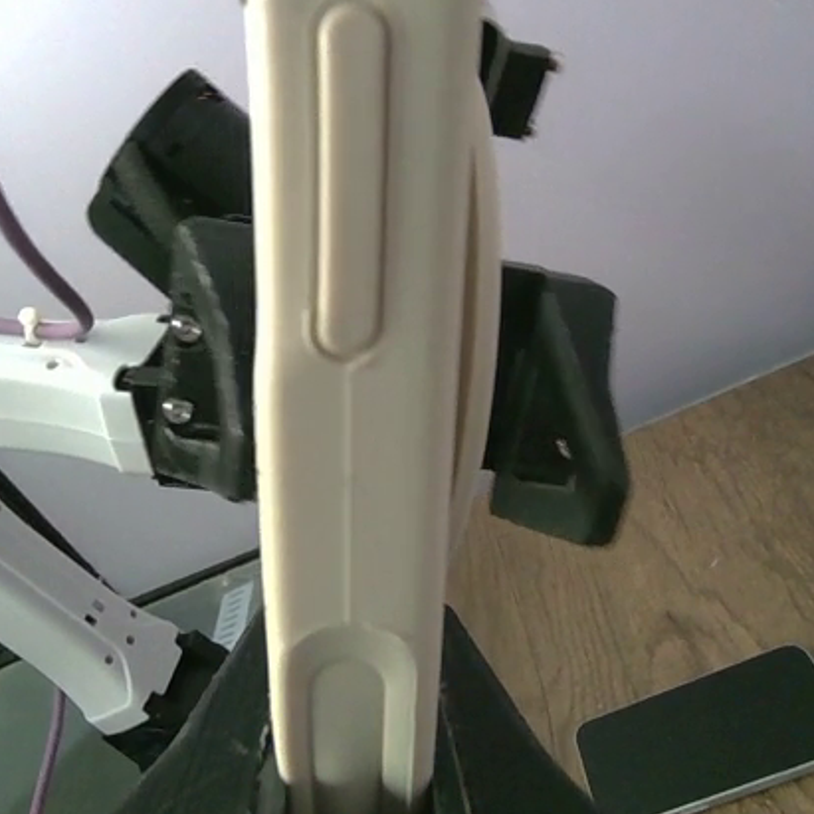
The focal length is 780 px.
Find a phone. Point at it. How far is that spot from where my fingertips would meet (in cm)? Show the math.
Where the fingertips would meet: pixel (371, 651), depth ≈ 9.5 cm
Phone: pixel (761, 723), depth ≈ 42.9 cm
Forward = object depth − fingertip depth = 42.9 − 9.5 = 33.4 cm
Right of the fingertips ≈ 22.5 cm
Down from the fingertips ≈ 16.3 cm
Total distance = √(forward² + right² + down²) = √(33.4² + 22.5² + 16.3²) = 43.4 cm
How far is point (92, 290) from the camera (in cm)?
71.8
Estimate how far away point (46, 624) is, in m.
0.456
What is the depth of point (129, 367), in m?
0.330
